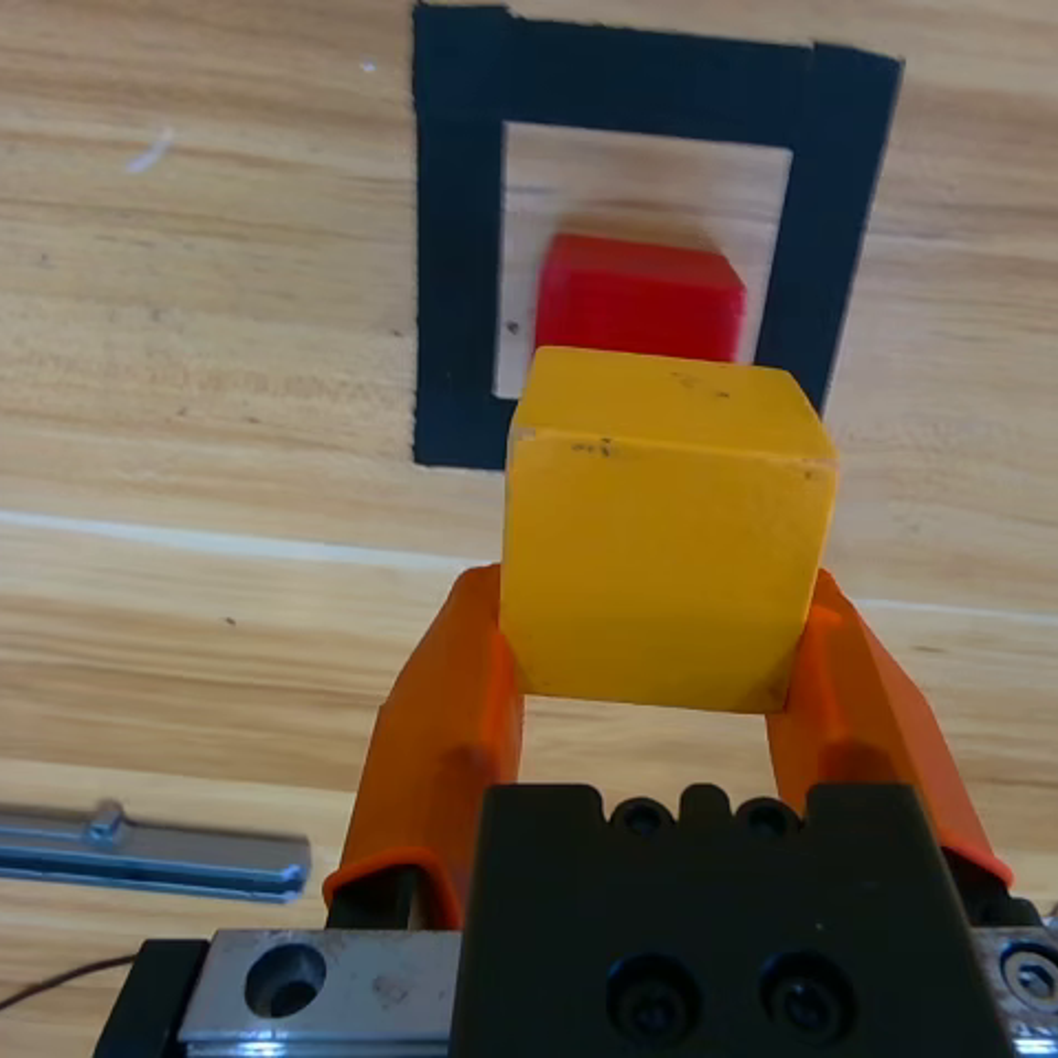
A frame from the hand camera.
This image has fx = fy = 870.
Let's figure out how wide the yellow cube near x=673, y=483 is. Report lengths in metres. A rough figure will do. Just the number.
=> 0.04
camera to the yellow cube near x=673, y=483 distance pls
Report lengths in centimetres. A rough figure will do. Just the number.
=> 11
